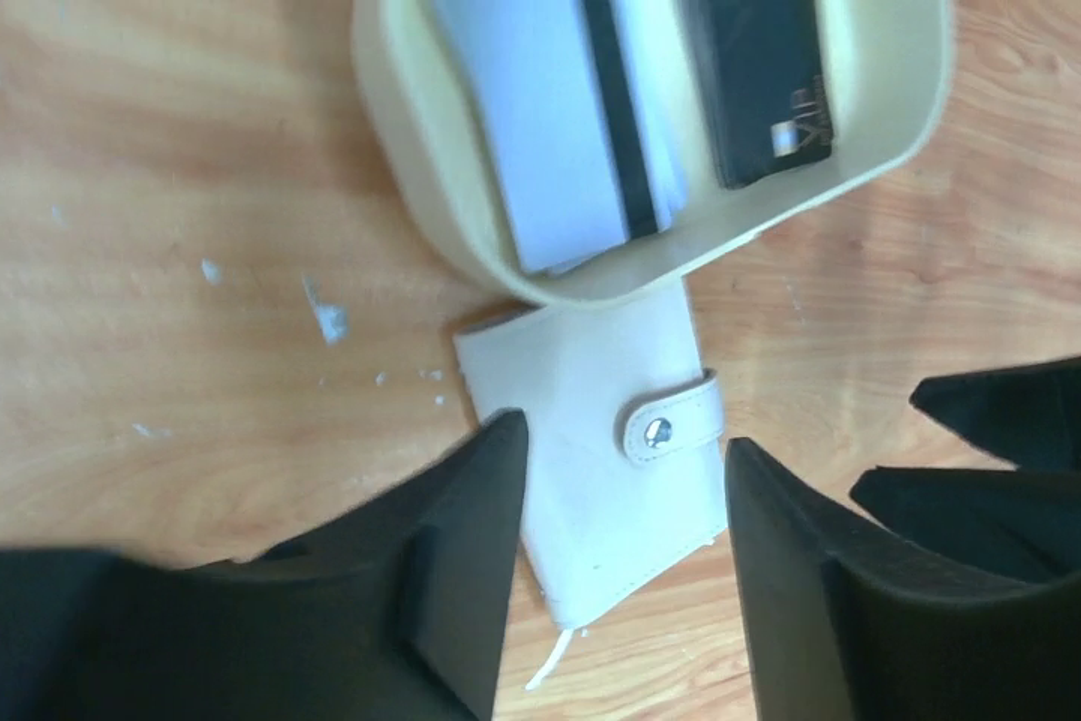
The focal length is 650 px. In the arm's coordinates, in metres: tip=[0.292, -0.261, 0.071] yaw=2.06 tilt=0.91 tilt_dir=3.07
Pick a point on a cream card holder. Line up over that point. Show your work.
Cream card holder: at (596, 368)
Going straight down, the gripper lands at: (532, 409)
Offset right in the picture ≈ 0.021 m
Offset up in the picture ≈ 0.010 m
Picture right, in the arm's axes = (cos(yaw), sin(yaw)) = (cos(2.06), sin(2.06)) = (-0.470, 0.883)
Picture up, in the arm's axes = (-sin(yaw), cos(yaw)) = (-0.883, -0.470)
Move = offset right × picture right + offset up × picture up = 0.021 × (-0.470, 0.883) + 0.010 × (-0.883, -0.470) = (-0.019, 0.014) m
Target = tip + move = (0.292, -0.261) + (-0.019, 0.014) = (0.273, -0.247) m
Length of the move = √((-0.019)² + 0.014²) = 0.024 m
Lined up to begin with (within 0.02 m)? 0.024 ≥ 0.02, so no
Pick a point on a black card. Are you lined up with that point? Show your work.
Black card: at (755, 36)
Going straight down, the gripper lands at: (532, 409)
Offset right in the picture ≈ 0.080 m
Offset up in the picture ≈ 0.118 m
Picture right, in the arm's axes = (cos(yaw), sin(yaw)) = (cos(2.06), sin(2.06)) = (-0.470, 0.883)
Picture up, in the arm's axes = (-sin(yaw), cos(yaw)) = (-0.883, -0.470)
Move = offset right × picture right + offset up × picture up = 0.080 × (-0.470, 0.883) + 0.118 × (-0.883, -0.470) = (-0.142, 0.015) m
Target = tip + move = (0.292, -0.261) + (-0.142, 0.015) = (0.150, -0.246) m
Length of the move = √((-0.142)² + 0.015²) = 0.143 m
Lined up (within 0.02 m)? 0.143 ≥ 0.02, so no
